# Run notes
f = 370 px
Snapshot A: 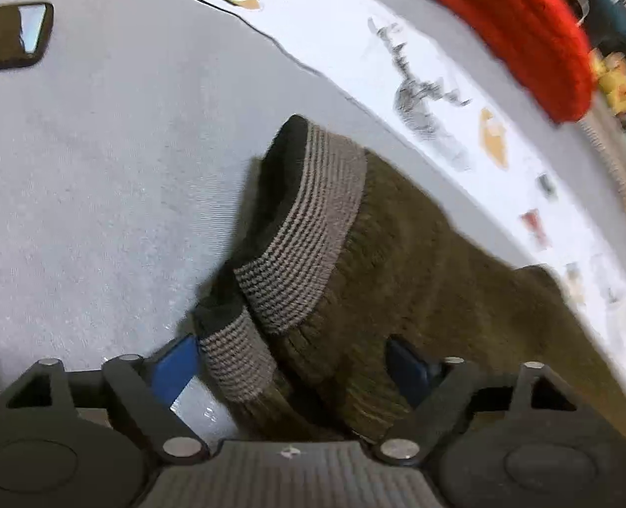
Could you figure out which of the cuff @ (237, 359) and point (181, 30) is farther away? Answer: point (181, 30)
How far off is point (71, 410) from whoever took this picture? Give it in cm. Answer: 6.5 cm
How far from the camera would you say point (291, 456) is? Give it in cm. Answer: 5.9 cm
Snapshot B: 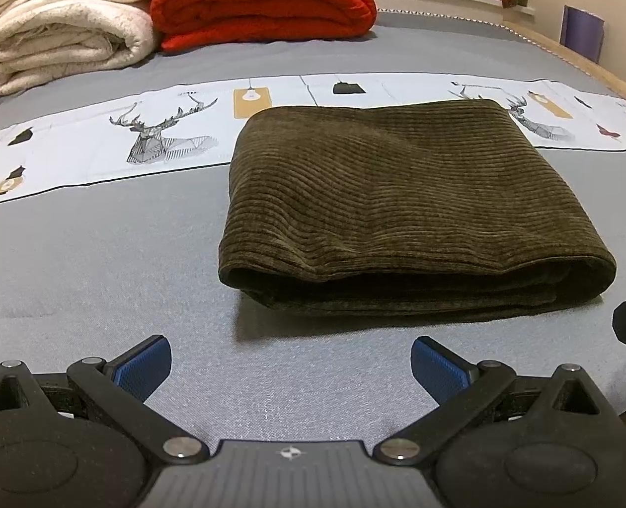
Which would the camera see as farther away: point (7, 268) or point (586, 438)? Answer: point (7, 268)
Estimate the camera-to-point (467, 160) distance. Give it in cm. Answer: 35.2 cm
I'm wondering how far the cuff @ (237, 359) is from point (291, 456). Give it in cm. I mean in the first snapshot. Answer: 10.2 cm
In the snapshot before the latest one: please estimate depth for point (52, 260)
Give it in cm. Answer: 15.4 cm
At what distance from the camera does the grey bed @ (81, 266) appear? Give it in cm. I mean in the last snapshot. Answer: 29.6 cm
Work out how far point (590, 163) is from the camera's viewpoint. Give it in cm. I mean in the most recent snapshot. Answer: 45.9 cm
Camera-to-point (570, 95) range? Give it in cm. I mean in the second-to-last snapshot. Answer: 70.7 cm
